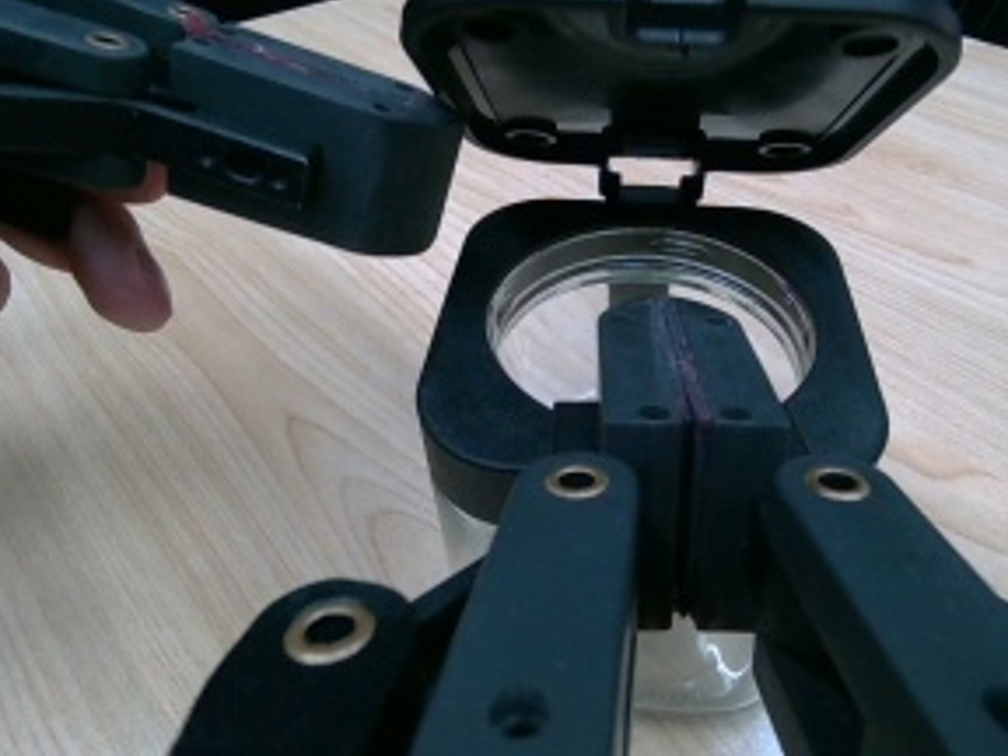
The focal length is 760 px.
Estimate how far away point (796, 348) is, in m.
0.13
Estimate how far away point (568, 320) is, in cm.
15.6
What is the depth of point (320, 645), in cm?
5.6
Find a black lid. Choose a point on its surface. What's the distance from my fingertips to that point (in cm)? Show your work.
Where the fingertips would meet: pixel (657, 380), depth ≈ 11.2 cm
Black lid: pixel (754, 75), depth ≈ 9.8 cm
Ahead = object depth − fingertip depth = 9.8 − 11.2 = -1.4 cm
Right of the fingertips ≈ 1.1 cm
Down from the fingertips ≈ -4.0 cm
Straight-line distance = √(ahead² + right² + down²) = √((-1.4)² + 1.1² + (-4.0)²) = 4.4 cm
